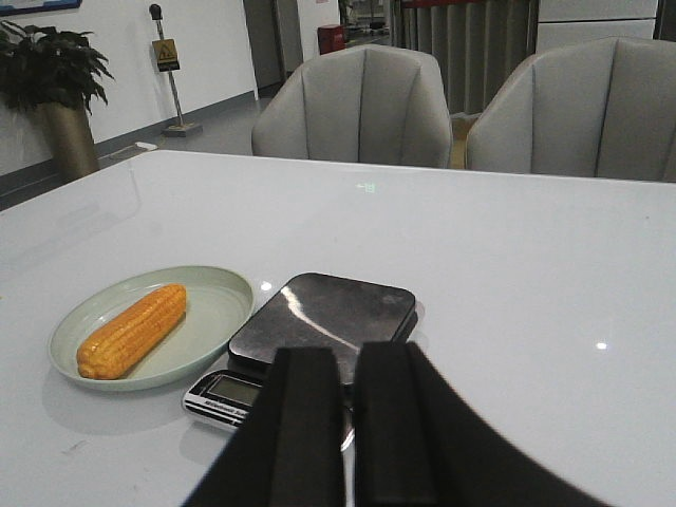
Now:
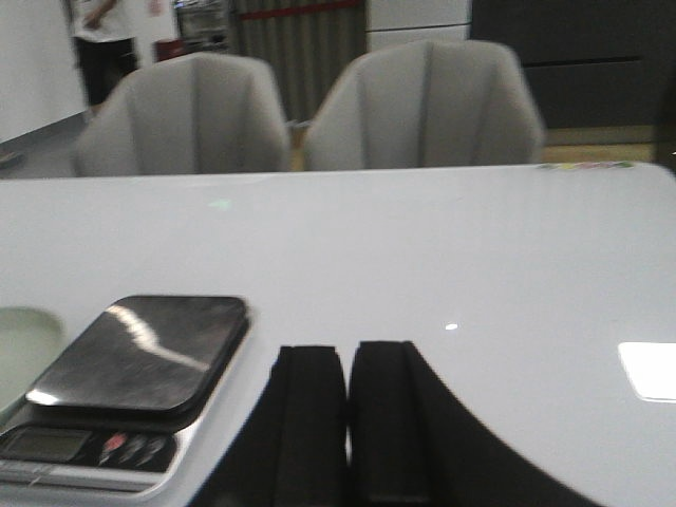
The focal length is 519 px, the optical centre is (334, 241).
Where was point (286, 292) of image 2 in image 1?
[448, 289]
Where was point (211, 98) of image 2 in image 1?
[379, 89]
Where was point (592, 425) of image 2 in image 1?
out of view
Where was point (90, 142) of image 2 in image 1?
[267, 124]
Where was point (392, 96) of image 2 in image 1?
[570, 96]
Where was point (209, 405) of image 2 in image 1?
hidden
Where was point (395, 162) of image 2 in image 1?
[564, 166]
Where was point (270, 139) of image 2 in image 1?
[433, 133]
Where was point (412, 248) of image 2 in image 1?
[585, 263]
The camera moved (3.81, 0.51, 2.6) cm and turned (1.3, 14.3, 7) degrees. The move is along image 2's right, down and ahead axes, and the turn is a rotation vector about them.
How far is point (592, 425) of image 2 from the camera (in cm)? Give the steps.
Same point in image 1: out of view, so can't triangulate
Depth ≈ 36.8 cm
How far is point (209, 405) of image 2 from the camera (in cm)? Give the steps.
Same point in image 1: hidden, so can't triangulate
Depth ≈ 38.3 cm
